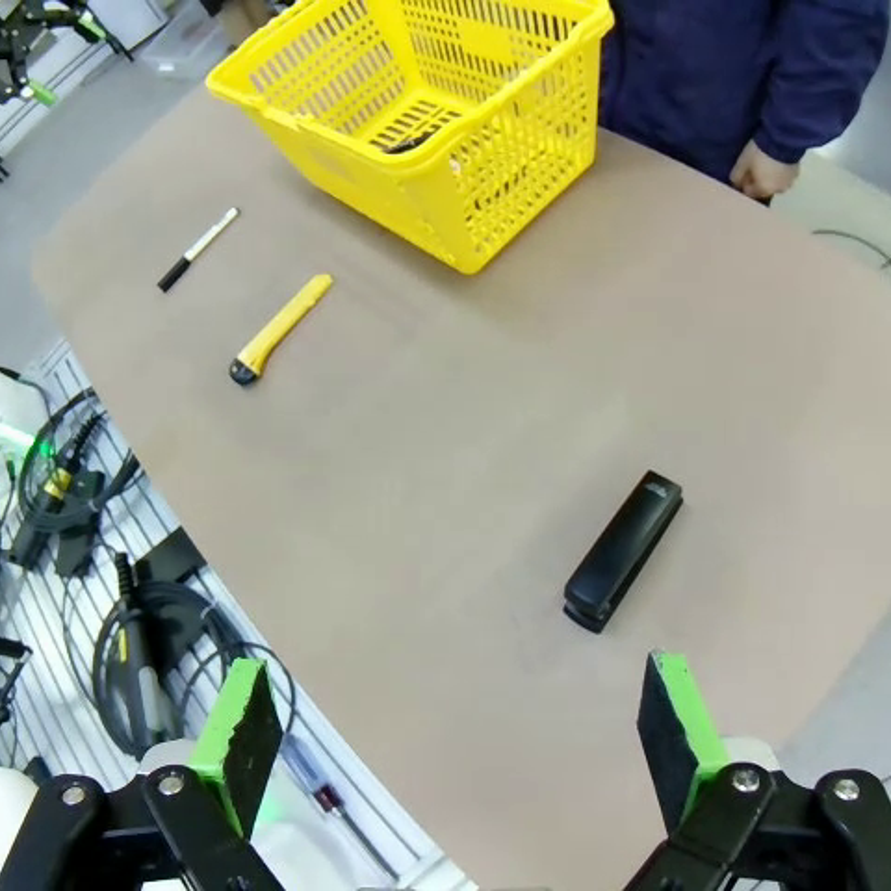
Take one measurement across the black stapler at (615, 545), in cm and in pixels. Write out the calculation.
Real span ≈ 3.5 cm
Opposite edges: (600, 535), (643, 564)
Apparent span = √((643 - 600)² + (564 - 535)²) = 52 px
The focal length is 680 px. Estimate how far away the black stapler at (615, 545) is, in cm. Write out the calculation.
Depth = focal length · real span / apparent span = 680 · 3.5 / 52 = 45.8 cm
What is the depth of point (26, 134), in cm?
310.9
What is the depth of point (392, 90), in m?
0.714
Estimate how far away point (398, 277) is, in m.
0.681
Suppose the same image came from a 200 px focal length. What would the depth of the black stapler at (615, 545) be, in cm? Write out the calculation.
Depth = focal length · real span / apparent span = 200 · 3.5 / 52 = 13.5 cm
